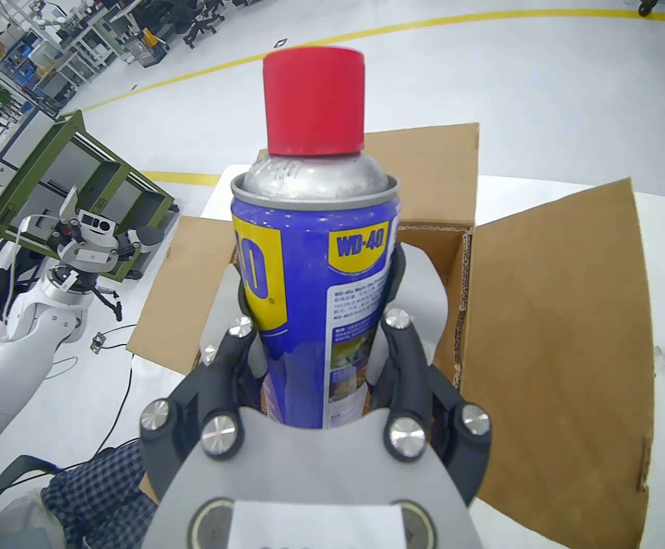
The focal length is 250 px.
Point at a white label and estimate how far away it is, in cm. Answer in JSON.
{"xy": [260, 525], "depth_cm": 4.3}
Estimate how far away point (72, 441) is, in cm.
129.8
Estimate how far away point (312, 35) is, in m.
2.333
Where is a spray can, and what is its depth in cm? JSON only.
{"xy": [315, 212], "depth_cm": 7.3}
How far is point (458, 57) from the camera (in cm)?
149.2
